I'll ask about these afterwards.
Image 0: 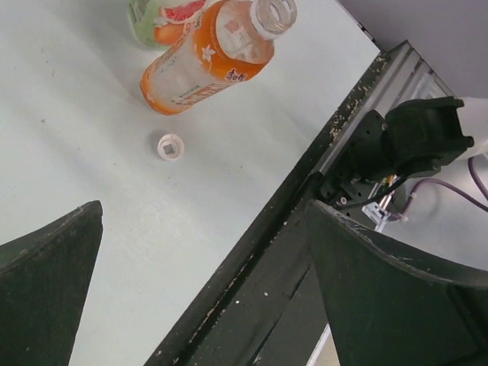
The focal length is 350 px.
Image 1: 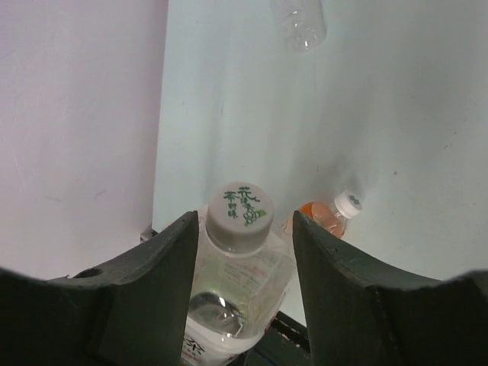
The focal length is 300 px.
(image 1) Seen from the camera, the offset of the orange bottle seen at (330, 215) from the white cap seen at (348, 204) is 0.013 m to the left, 0.016 m down and 0.024 m forward.
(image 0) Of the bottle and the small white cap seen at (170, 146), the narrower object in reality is the small white cap.
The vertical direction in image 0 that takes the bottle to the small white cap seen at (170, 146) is down.
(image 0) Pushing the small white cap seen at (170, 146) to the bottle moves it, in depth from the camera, closer
